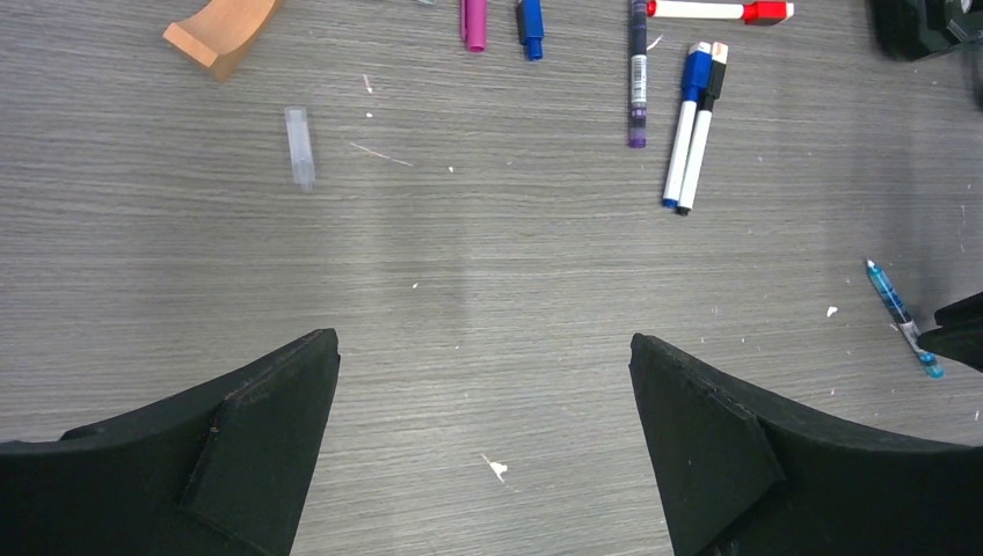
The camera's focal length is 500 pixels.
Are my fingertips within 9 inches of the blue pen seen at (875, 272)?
no
